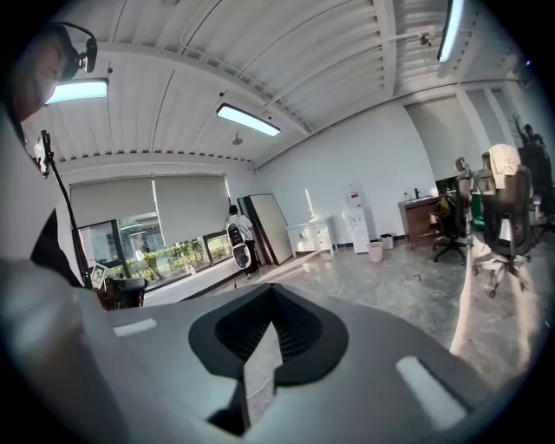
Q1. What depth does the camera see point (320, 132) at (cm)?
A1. 272.0 centimetres.

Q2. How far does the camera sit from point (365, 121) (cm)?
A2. 204.1 centimetres.

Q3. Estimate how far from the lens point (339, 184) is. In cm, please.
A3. 271.7 centimetres.

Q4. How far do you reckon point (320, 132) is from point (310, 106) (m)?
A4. 0.841 metres.

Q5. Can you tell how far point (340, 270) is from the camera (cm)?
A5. 193.4 centimetres.

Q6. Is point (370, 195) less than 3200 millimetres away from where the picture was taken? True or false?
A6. True.

